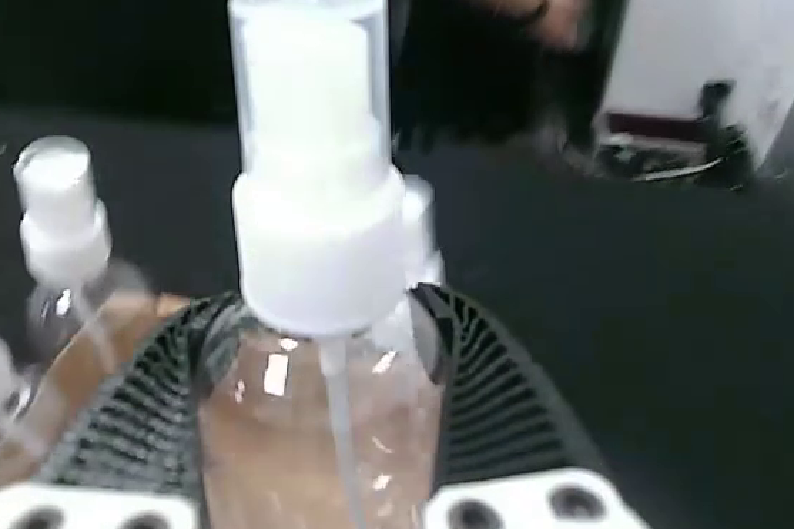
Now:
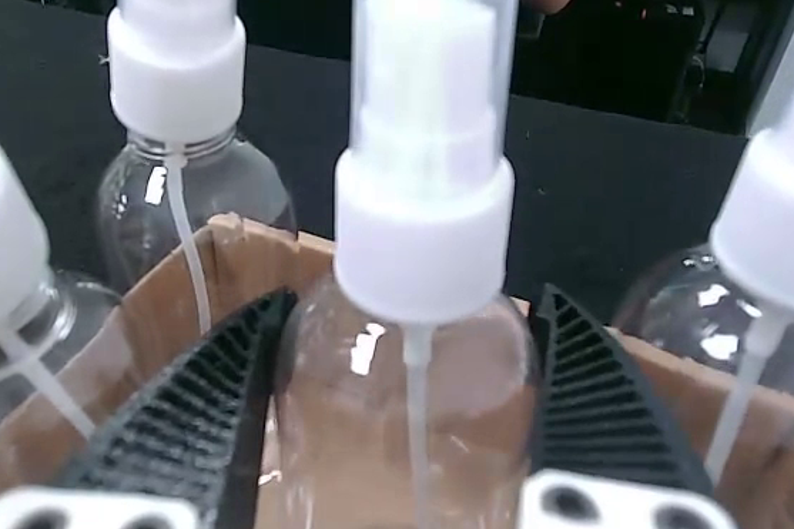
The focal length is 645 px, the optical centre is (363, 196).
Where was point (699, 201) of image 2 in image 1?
[467, 212]
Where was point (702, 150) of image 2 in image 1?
[472, 171]
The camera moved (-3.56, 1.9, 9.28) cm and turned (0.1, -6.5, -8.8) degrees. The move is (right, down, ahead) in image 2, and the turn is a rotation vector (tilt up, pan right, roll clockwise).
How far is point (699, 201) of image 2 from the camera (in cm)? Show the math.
In image 1: (467, 212)
Lens distortion: small
Corrected for the turn = (467, 212) rotated by (-0.1, 6.5, 8.8) degrees = (540, 235)
Shift in x = 540 − 699 = -159 px
Pixels from centre = 540 − 363 = 177 px
Depth = (focal length × move right − pixels from centre × move ahead) / shift = (645 × (-3.56) − 177 × 9.28) / (-159) = (-2296.2 − 1642.56) / (-159) = -3938.76 / (-159) = 24.8 cm
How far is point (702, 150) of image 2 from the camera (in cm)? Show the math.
In image 1: (472, 171)
Lens distortion: small
Corrected for the turn = (472, 171) rotated by (-0.1, 6.5, 8.8) degrees = (551, 195)
Shift in x = 551 − 702 = -151 px
Pixels from centre = 551 − 363 = 188 px
Depth = (focal length × move right − pixels from centre × move ahead) / shift = (645 × (-3.56) − 188 × 9.28) / (-151) = (-2296.2 − 1744.64) / (-151) = -4040.84 / (-151) = 26.8 cm
